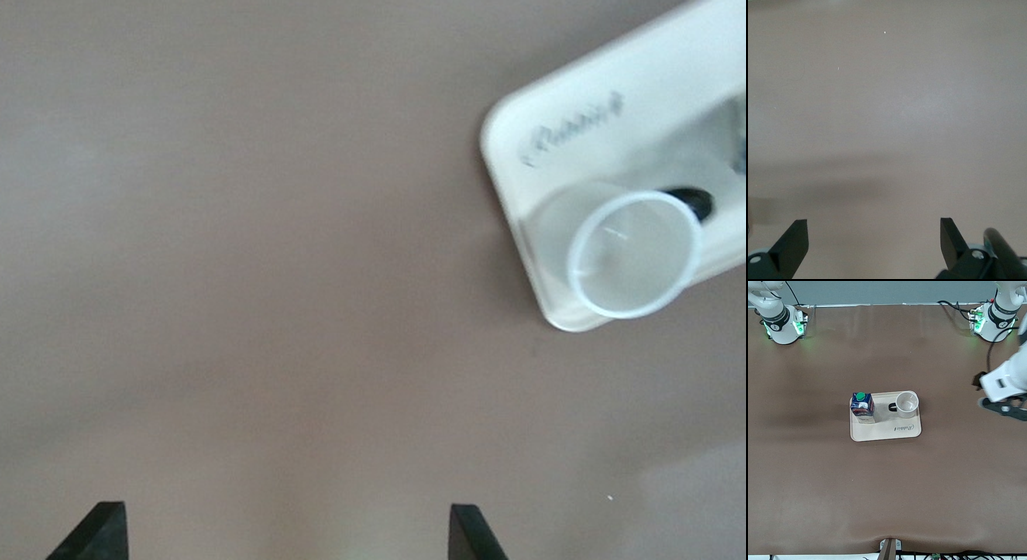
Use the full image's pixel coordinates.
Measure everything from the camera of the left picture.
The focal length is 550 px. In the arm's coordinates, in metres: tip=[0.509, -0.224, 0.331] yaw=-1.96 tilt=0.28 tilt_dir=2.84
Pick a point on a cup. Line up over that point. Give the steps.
Cup: pixel (629, 251)
Where the gripper would land: (299, 261)
Error right in the image ≈ 0.286 m
Error up in the image ≈ 0.005 m
Image right, in the arm's axes = (cos(yaw), sin(yaw)) = (cos(-1.96), sin(-1.96)) = (-0.379, -0.925)
Image up, in the arm's axes = (-sin(yaw), cos(yaw)) = (0.925, -0.379)
Move = error right × image right + error up × image up = 0.286 × (-0.379, -0.925) + 0.005 × (0.925, -0.379) = (-0.104, -0.266) m
New position = tip + move = (0.509, -0.224) + (-0.104, -0.266) = (0.405, -0.490) m
Distance to move = √((-0.104)² + (-0.266)²) = 0.286 m
Lined up to begin with (within 0.02 m)? 0.286 ≥ 0.02, so no
